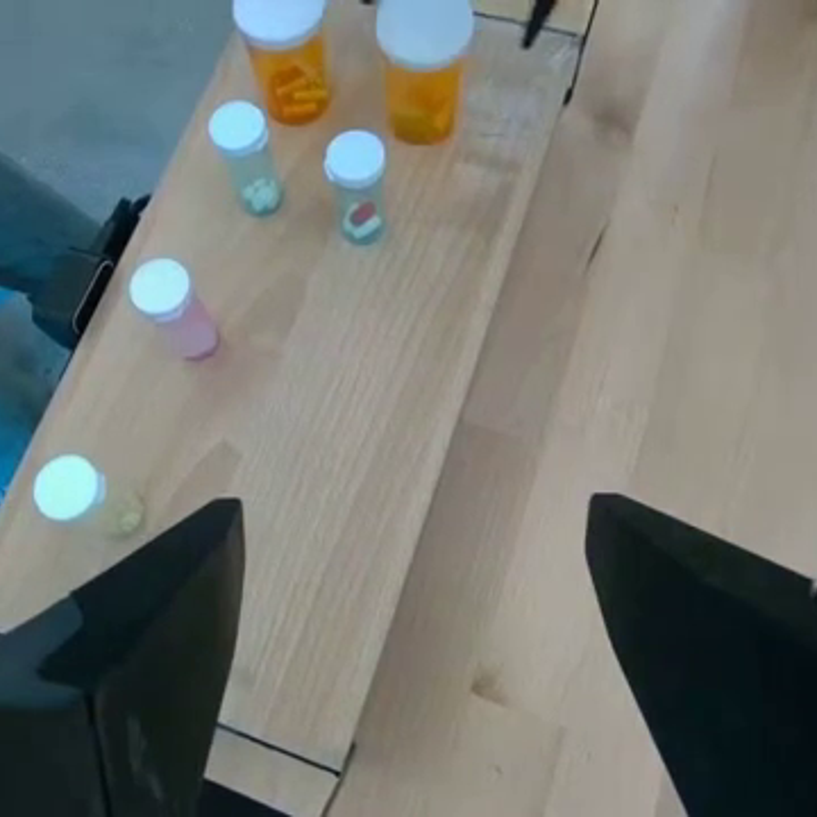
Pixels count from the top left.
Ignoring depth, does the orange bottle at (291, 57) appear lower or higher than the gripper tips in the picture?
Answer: The orange bottle at (291, 57) is higher in the picture.
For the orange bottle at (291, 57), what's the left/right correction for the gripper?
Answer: Roughly 4.6 centimeters left for the orange bottle at (291, 57).
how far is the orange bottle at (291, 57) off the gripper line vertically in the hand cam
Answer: Just 8.8 centimeters up.
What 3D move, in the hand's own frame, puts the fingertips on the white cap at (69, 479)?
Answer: In the gripper frame, the offset from the fingertips to the white cap at (69, 479) is 12.8 centimeters left, 7.6 centimeters down and 16.8 centimeters forward.
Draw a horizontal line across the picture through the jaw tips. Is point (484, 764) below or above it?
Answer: In the picture, point (484, 764) is below the jaw tips.
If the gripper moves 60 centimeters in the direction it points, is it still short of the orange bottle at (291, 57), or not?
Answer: No.
